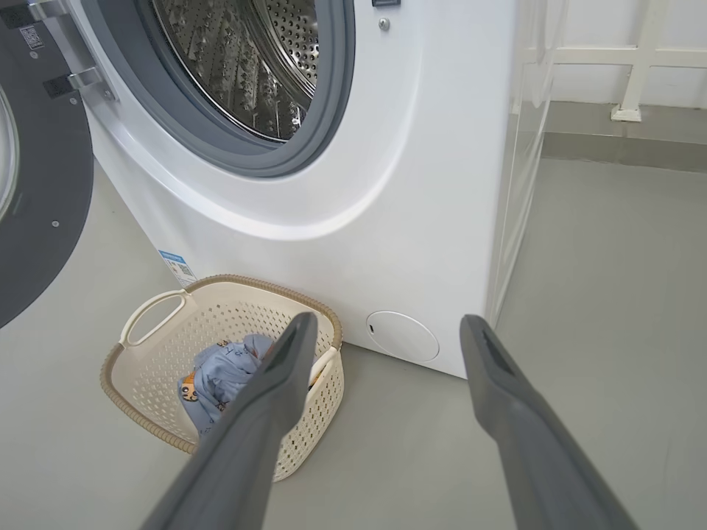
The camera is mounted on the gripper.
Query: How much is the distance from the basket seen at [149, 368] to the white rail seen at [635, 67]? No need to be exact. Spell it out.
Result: one thousand one hundred fifty-three millimetres
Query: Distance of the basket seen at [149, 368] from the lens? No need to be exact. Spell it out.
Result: five hundred fifteen millimetres
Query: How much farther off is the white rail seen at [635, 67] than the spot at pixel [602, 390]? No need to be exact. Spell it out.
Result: three hundred thirty-eight millimetres
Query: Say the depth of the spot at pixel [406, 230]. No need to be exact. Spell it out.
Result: three hundred sixty millimetres
